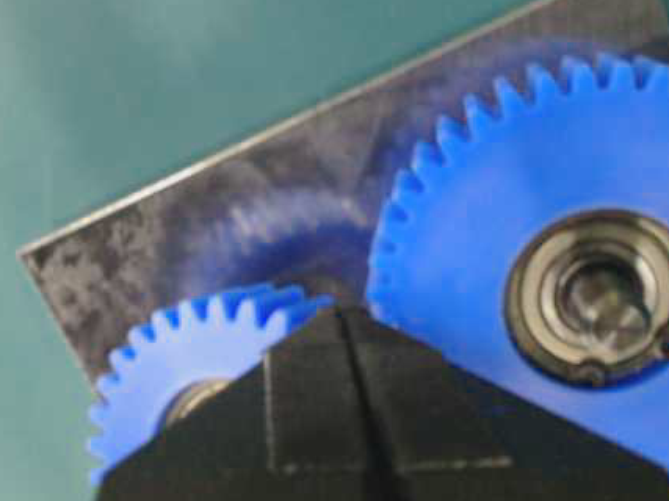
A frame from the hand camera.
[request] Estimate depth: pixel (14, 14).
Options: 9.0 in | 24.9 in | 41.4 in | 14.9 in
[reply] 9.0 in
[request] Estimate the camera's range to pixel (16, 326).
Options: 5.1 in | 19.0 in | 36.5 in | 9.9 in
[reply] 9.9 in
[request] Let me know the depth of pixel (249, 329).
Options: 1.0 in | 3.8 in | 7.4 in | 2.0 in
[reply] 7.4 in
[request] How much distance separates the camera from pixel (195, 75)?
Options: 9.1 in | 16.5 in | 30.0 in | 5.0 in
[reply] 9.1 in
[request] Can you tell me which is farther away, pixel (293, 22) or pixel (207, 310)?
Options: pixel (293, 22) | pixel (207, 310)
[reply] pixel (293, 22)
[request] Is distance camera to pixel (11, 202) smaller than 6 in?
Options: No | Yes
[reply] No
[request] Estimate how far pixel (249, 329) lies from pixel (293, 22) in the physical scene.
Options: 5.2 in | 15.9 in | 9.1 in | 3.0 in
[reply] 3.0 in
